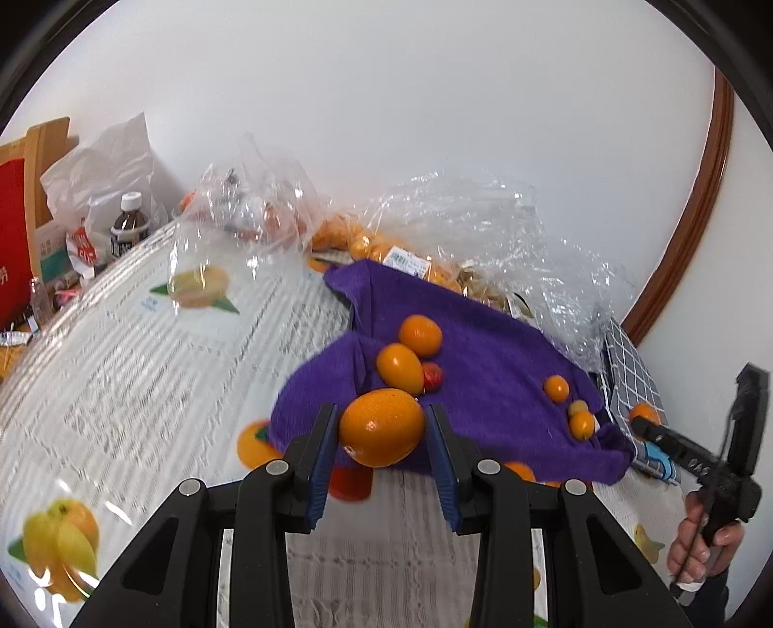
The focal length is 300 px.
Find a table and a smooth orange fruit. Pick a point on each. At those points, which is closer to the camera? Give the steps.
Table: pixel (144, 386), depth ≈ 14.3 cm
Smooth orange fruit: pixel (381, 429), depth ≈ 10.9 cm
Comparison: 10.9 < 14.3
Closer to the camera: smooth orange fruit
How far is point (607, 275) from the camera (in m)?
0.306
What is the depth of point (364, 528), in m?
0.140
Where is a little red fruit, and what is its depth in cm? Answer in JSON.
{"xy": [433, 376], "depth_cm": 23.5}
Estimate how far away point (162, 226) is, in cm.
34.9
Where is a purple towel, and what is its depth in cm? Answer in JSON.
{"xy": [488, 357], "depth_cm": 32.9}
